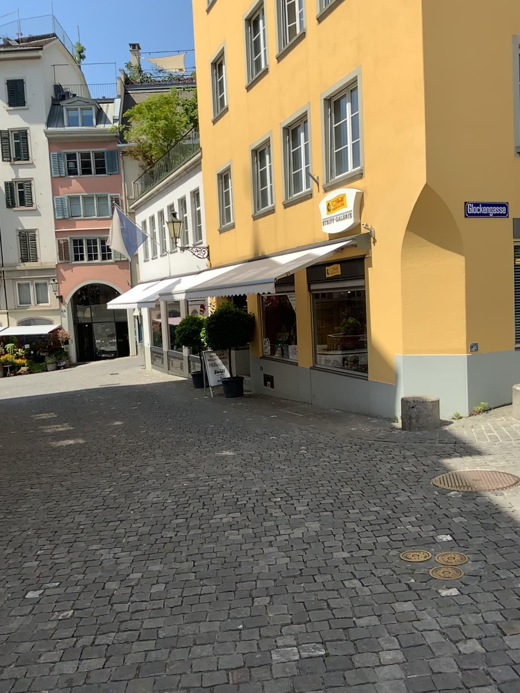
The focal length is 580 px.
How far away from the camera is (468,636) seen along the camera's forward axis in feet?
8.38

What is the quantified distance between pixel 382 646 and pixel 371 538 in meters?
1.30

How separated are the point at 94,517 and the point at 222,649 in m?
2.48

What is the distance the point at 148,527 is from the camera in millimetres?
4449

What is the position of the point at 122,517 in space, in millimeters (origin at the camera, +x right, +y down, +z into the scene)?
(-1148, 1424, 4762)

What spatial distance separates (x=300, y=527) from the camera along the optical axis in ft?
13.6

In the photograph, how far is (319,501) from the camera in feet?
15.4

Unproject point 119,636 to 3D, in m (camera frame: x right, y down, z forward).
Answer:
(-0.70, 1.45, 2.86)

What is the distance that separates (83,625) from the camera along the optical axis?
3.00 m

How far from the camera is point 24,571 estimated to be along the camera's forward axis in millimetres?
3775

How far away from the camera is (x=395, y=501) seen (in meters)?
4.56

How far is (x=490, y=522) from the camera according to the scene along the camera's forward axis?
13.1 feet

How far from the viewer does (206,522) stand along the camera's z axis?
4445 millimetres

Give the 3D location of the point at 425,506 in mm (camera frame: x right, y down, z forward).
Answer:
(1250, 1232, 4395)
